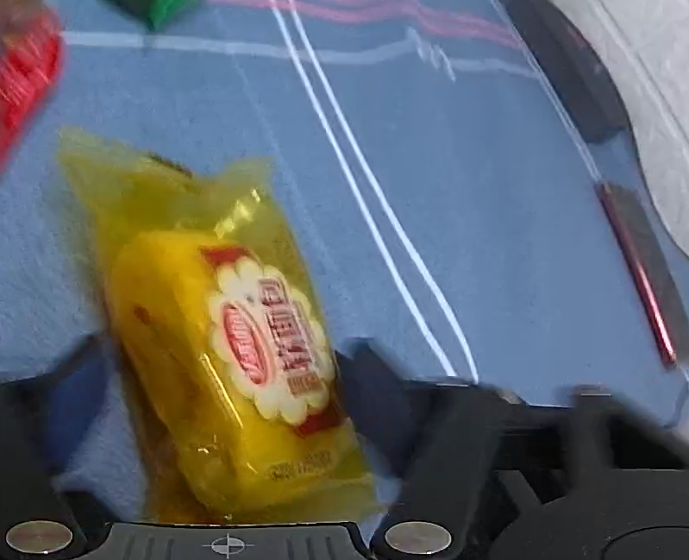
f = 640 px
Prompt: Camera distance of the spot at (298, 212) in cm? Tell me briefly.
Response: About 23.9 cm from the camera.

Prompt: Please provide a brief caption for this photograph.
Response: A packaged yellow bread snack lies on a blue cloth between the jaws of a gripper.

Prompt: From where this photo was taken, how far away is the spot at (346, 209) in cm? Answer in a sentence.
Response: I'd estimate 25.9 cm.

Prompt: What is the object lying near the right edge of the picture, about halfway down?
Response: A thin, dark, flat object with a shiny red edge

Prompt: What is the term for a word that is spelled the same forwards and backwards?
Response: Such a word is called a palindrome.

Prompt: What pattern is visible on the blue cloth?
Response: White and pink lines

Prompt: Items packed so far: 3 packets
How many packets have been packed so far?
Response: So far, 3 packets have been packed.

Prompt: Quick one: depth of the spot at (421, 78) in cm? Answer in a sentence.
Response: The spot at (421, 78) sits about 35.1 cm away.

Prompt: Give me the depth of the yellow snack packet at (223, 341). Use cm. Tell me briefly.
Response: Maybe 13.8 cm.

